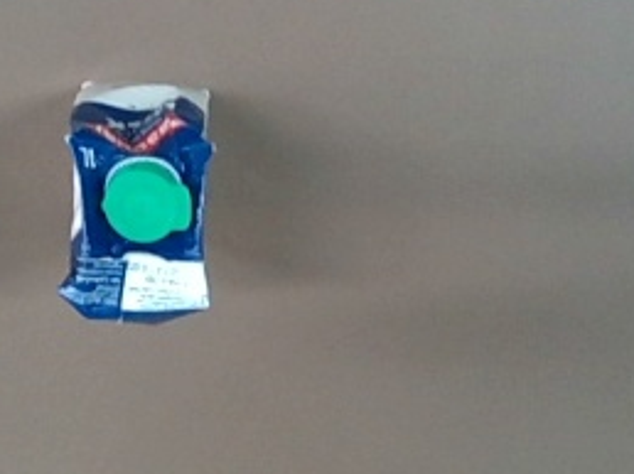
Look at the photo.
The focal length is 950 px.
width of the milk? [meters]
About 0.051 m.
